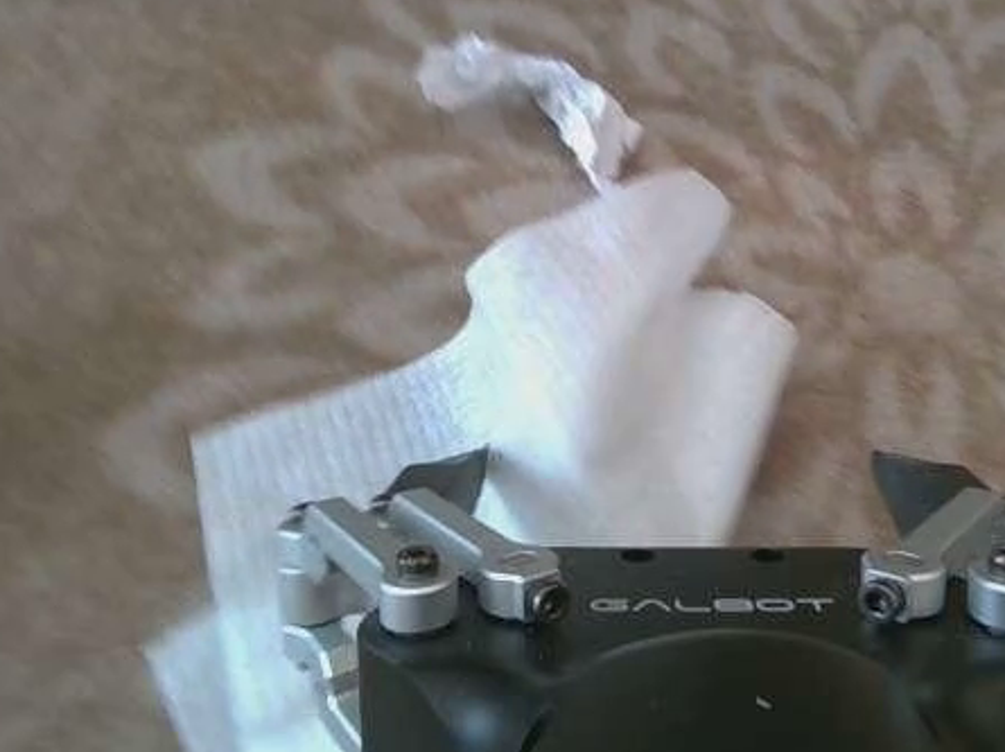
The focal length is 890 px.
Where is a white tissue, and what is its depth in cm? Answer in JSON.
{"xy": [470, 71], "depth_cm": 29.8}
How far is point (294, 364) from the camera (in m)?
0.242
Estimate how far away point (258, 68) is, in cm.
30.6
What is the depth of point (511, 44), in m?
0.327
